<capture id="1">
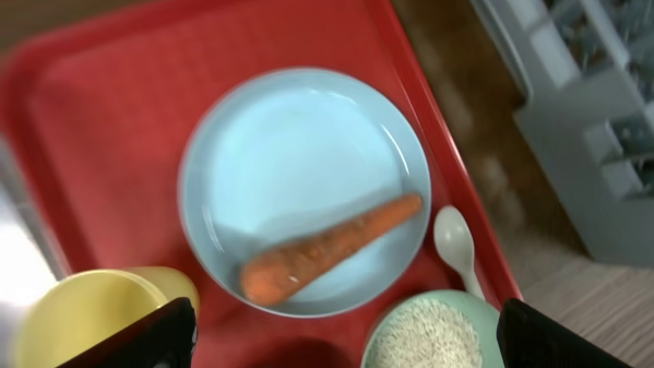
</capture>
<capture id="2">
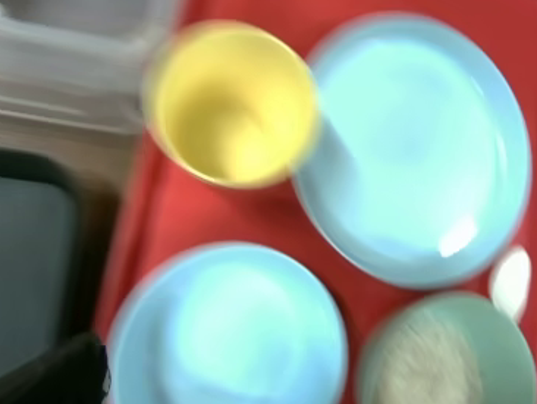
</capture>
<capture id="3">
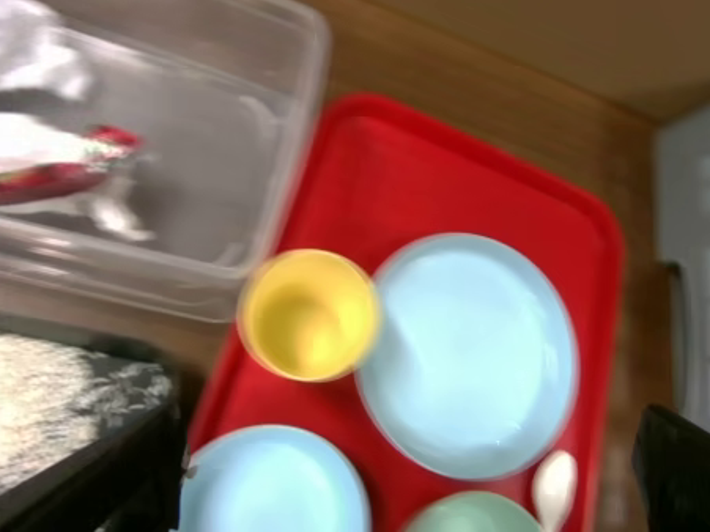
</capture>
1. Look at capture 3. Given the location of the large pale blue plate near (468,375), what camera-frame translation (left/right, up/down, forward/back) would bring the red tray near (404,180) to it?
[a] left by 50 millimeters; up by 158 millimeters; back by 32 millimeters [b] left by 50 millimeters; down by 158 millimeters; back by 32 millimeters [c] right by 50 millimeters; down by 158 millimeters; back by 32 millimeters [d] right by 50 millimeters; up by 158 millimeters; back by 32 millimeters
[c]
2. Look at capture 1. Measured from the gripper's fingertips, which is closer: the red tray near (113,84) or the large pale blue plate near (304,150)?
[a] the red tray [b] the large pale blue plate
[b]
